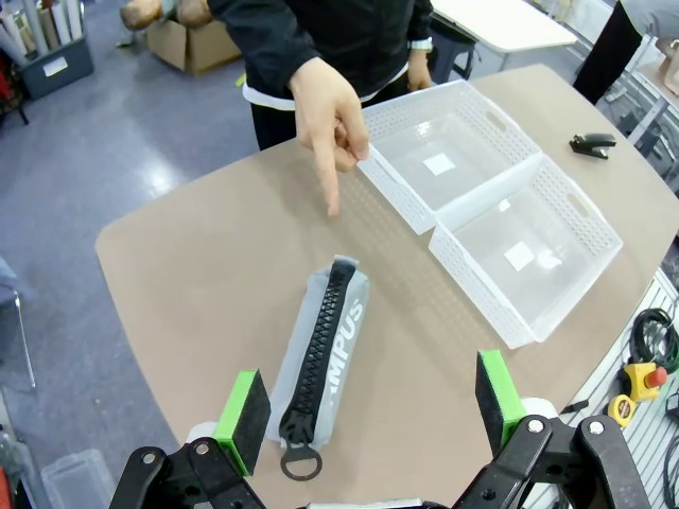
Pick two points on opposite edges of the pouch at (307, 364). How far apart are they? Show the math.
Physical size ≈ 7.7 cm
Edge pixels: (284, 358), (346, 375)
Size in pixels = √((346 - 284)² + (375 - 358)²) = 64 px
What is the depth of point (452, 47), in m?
1.582
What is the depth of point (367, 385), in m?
0.454
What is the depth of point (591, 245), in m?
0.581
